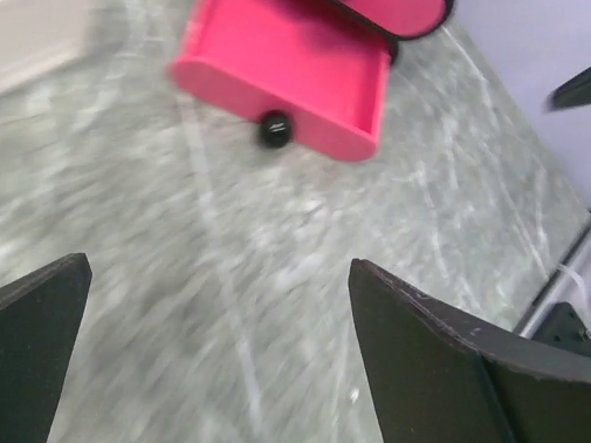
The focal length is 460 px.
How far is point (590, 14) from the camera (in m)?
0.491
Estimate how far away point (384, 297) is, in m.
0.115
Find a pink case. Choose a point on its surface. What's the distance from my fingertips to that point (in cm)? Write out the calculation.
Where the fingertips would meet: at (217, 267), depth ≈ 14.9 cm
Pink case: at (269, 46), depth ≈ 39.6 cm
Ahead = object depth - fingertip depth = 39.6 - 14.9 = 24.7 cm
Right of the fingertips ≈ 3.5 cm
Down from the fingertips ≈ -16.2 cm
Total distance = √(ahead² + right² + down²) = √(24.7² + 3.5² + (-16.2)²) = 29.7 cm
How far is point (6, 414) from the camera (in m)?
0.098
